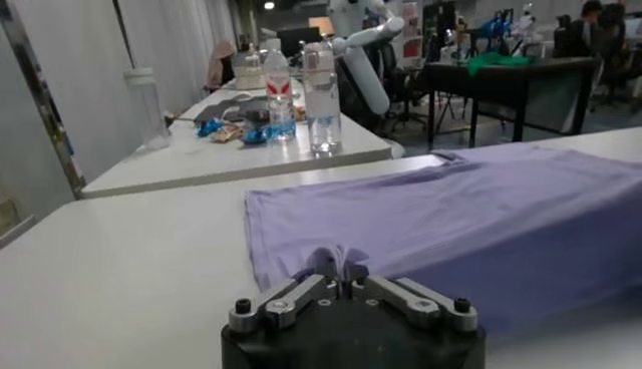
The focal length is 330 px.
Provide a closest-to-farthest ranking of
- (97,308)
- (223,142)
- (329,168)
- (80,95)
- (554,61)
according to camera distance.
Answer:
(97,308)
(329,168)
(223,142)
(80,95)
(554,61)

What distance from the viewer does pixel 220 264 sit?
34.3 centimetres

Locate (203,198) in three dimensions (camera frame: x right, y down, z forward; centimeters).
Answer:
(-18.1, 1.3, 50.7)

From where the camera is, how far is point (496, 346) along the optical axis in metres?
0.227

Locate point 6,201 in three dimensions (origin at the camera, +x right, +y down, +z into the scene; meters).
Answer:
(-0.561, 0.020, 0.585)

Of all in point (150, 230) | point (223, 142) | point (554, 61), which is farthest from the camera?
point (554, 61)

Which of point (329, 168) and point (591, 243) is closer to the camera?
point (591, 243)

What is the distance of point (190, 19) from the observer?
185.16 inches

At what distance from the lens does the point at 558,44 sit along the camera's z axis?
171.97 inches

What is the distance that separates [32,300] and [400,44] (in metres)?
5.462

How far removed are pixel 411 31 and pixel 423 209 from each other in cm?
529.8

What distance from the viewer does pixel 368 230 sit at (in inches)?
14.77

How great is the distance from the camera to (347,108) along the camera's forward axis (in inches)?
107.11

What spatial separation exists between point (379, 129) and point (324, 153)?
330.5 cm

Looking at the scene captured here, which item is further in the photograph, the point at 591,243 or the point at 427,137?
the point at 427,137

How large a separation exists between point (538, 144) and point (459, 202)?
0.315 m

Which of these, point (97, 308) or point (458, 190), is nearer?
point (97, 308)

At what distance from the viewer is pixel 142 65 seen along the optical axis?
111.75 inches

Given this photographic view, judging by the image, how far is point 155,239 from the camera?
1.324 ft

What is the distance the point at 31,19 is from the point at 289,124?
5.495ft

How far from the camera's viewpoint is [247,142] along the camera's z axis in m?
0.793

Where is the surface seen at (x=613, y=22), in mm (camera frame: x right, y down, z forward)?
(3100, -1773, 3492)

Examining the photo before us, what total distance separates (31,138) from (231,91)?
1583 mm
